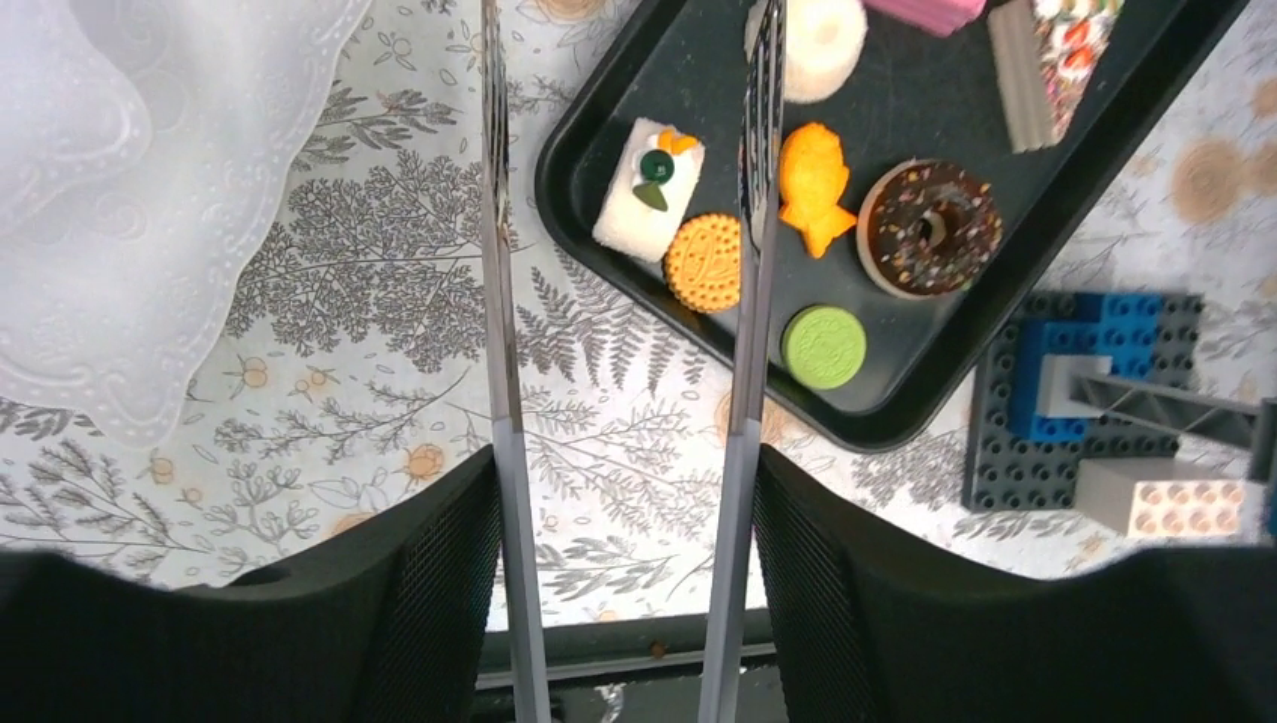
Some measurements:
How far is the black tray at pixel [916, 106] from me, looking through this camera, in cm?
The depth is 33.2cm.
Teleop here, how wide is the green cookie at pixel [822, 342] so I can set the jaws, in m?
Looks like 0.044m.
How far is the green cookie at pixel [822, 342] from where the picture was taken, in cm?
It's roughly 34.0cm from the lens.
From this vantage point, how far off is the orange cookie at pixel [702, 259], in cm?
About 32.2cm from the camera.
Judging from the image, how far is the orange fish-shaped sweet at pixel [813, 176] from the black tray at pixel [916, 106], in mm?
I'd say 74mm.
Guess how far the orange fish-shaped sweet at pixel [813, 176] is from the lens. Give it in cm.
Maybe 31.5cm.
